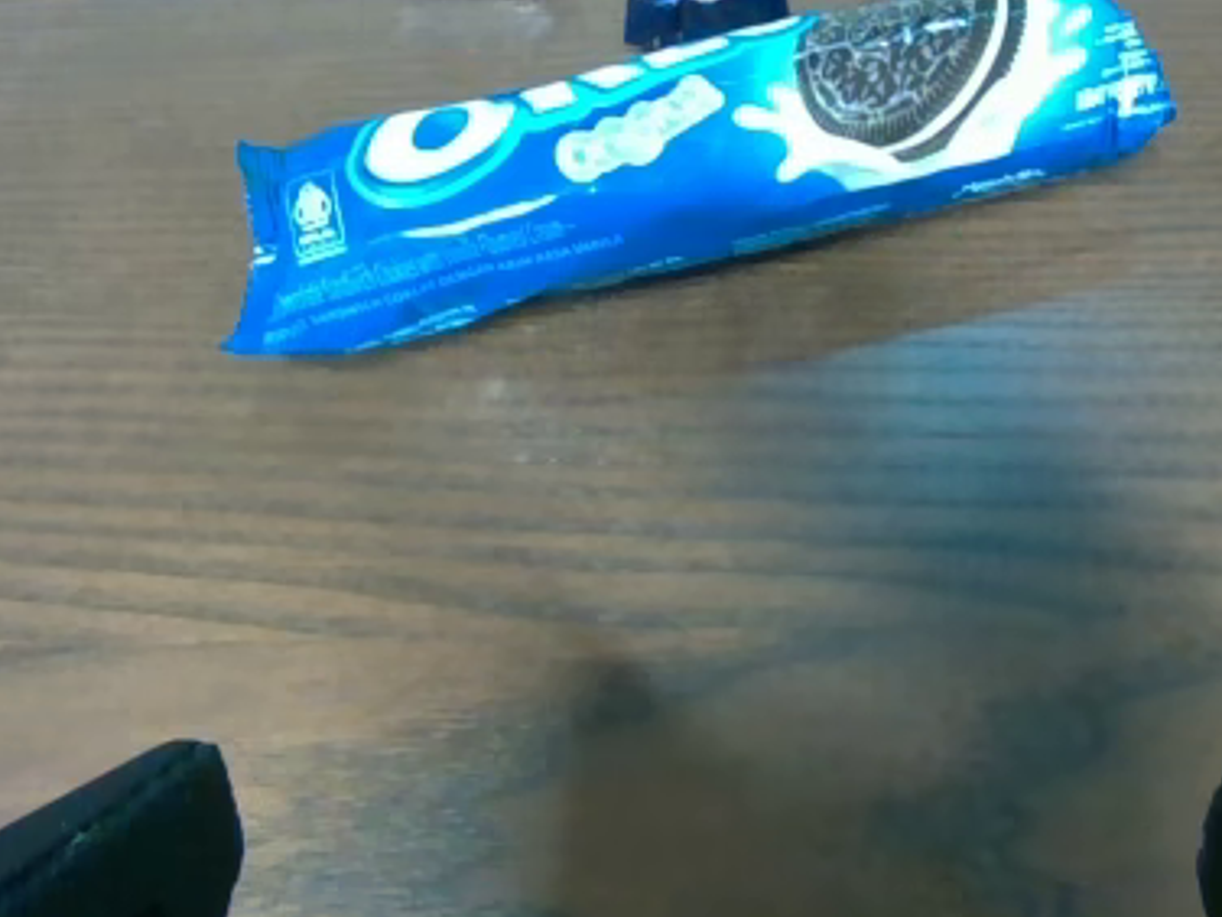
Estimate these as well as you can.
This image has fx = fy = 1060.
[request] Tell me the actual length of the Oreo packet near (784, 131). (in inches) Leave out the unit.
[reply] 6.7
